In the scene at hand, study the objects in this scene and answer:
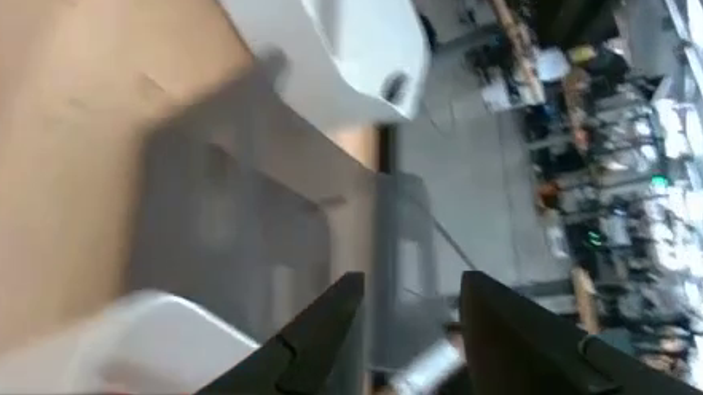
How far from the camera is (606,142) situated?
4287mm

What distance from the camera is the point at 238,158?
0.324 meters

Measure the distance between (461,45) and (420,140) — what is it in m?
0.605

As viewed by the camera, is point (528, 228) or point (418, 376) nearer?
point (418, 376)

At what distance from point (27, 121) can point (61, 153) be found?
1.7 cm

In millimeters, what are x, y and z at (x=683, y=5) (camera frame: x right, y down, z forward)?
(2750, -1594, 4216)

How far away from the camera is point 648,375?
0.201ft

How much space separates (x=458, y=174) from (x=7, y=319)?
11.770 feet

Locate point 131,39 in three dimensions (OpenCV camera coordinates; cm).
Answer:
(-11.3, -8.1, 26.7)

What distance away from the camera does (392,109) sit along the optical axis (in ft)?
1.176

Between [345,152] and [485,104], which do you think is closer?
[345,152]

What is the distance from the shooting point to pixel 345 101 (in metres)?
0.359

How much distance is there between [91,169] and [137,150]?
1.15 inches

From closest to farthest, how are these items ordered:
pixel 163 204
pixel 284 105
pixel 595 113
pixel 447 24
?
pixel 163 204
pixel 284 105
pixel 447 24
pixel 595 113

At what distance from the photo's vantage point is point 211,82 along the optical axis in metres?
0.316

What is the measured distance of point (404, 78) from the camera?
1.412 ft

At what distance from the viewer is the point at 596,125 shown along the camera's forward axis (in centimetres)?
435.2

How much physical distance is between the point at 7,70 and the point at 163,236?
0.319ft

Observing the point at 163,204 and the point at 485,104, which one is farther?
the point at 485,104

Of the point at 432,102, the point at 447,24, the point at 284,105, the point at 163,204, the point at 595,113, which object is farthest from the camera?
the point at 595,113

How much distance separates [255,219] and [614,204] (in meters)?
4.375

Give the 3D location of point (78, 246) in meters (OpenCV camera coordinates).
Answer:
(-0.114, 0.020, 0.218)

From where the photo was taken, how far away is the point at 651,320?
371.2 cm
